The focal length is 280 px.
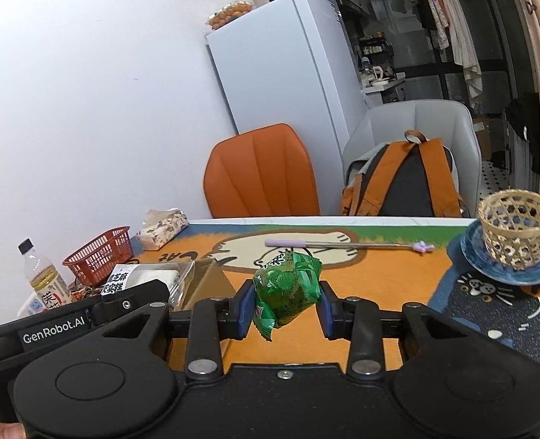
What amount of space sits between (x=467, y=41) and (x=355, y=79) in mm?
1389

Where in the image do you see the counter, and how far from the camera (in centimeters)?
(371,272), 38.6 centimeters

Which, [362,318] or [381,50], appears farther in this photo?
[381,50]

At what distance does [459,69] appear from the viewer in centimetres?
210.6

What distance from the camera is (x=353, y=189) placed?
818 mm

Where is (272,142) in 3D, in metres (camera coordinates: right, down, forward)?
(0.010, -0.326, 1.152)

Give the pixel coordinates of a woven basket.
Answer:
(517, 227)

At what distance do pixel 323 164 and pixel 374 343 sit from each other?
116.7 cm

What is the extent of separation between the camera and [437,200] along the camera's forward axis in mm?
601

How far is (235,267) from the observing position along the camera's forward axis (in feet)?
1.721

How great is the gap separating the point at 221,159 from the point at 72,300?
91.5cm

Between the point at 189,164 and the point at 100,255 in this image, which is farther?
the point at 189,164

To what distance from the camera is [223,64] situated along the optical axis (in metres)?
1.158

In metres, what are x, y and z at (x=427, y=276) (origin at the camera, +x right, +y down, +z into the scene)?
(0.215, 0.078, 0.333)

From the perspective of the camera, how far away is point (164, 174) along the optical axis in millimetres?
1051

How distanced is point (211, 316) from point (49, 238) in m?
0.912

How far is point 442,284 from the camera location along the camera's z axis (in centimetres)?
31.0

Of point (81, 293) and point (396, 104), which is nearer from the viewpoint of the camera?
point (81, 293)

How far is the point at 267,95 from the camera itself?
1.144 m

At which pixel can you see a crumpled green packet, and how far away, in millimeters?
(287, 287), 124 millimeters
